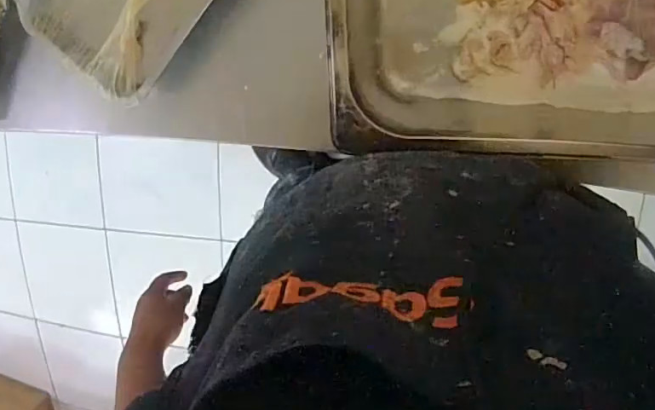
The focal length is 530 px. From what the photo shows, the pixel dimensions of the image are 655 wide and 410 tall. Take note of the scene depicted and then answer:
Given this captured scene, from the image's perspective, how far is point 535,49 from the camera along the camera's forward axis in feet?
1.475

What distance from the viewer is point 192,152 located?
1424mm

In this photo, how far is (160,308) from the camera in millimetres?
638

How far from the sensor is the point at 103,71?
1.665ft

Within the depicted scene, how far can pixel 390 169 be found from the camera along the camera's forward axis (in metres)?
0.321

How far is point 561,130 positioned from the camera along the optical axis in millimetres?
498

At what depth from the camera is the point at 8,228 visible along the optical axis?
1673mm

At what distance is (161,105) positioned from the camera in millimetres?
573

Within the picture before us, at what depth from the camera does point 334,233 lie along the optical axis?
1.009ft
